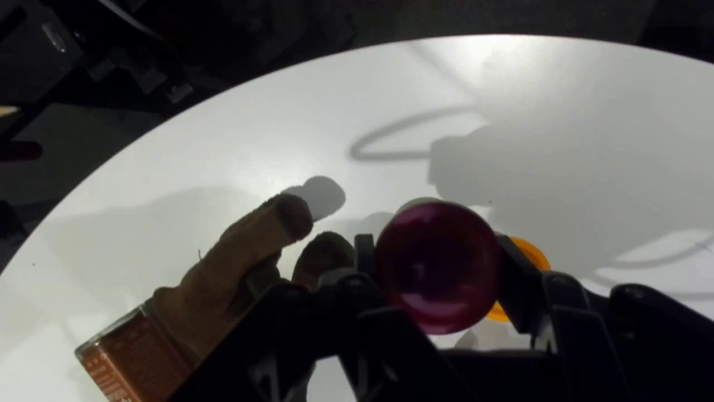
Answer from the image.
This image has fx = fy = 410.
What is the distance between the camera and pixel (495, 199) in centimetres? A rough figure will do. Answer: 29 centimeters.
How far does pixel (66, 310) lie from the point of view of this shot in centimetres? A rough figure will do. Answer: 34 centimeters.
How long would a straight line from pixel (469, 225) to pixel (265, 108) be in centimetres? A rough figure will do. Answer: 19 centimeters.
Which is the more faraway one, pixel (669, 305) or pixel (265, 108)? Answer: Pixel (265, 108).
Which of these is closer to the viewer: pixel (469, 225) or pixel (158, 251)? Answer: Pixel (469, 225).
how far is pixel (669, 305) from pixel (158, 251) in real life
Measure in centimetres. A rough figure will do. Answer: 32 centimeters.
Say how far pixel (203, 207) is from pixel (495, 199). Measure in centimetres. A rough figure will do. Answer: 22 centimeters.
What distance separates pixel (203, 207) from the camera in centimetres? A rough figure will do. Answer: 31 centimeters.
